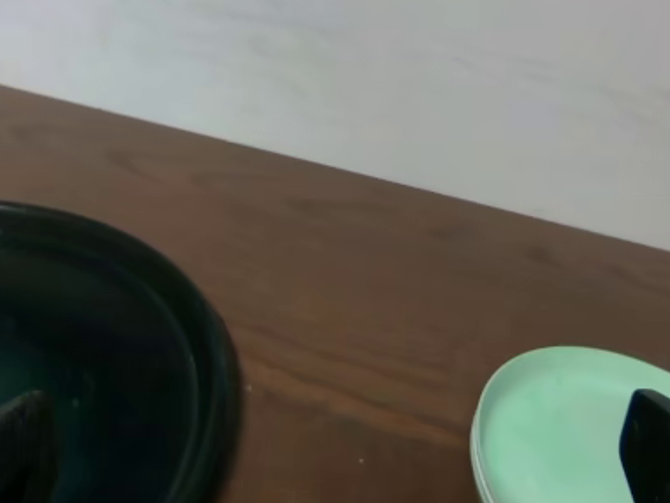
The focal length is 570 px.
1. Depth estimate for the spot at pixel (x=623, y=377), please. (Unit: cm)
~35.0 centimetres.
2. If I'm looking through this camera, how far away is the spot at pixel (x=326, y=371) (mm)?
~355 millimetres.
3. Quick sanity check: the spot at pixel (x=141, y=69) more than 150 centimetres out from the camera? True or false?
False.
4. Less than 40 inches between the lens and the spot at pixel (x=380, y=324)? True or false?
True.
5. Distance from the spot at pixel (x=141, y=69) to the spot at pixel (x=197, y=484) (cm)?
~50.0 centimetres.
